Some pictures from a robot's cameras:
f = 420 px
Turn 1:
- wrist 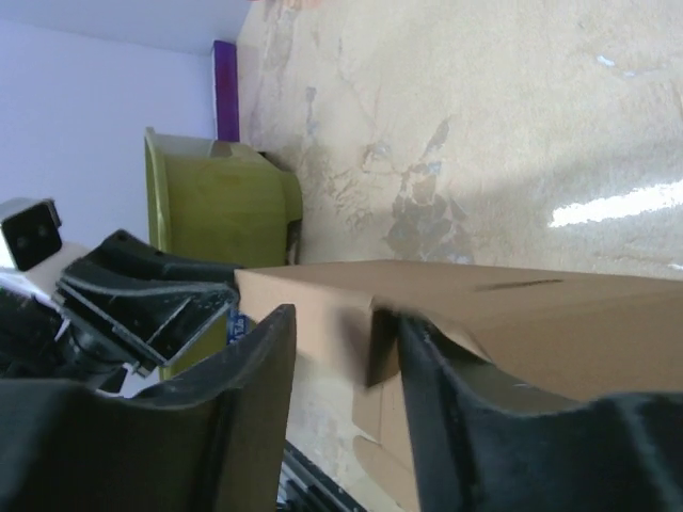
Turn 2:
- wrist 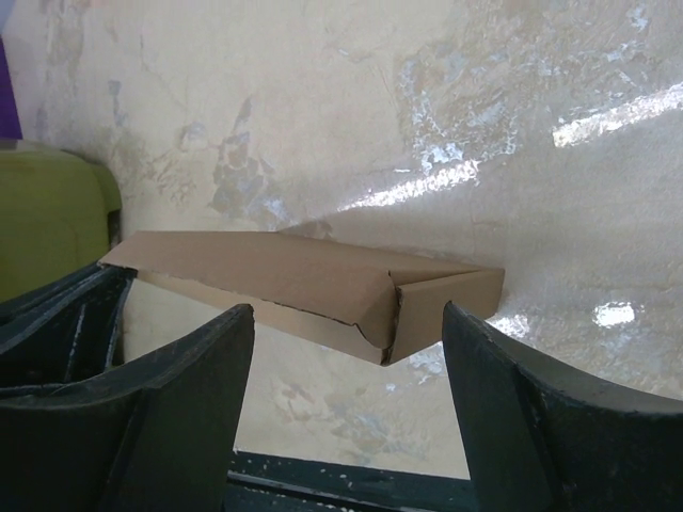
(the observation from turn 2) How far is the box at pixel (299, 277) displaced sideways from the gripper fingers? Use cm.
left 1.9
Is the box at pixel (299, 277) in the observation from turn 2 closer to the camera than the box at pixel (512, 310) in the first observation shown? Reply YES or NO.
NO
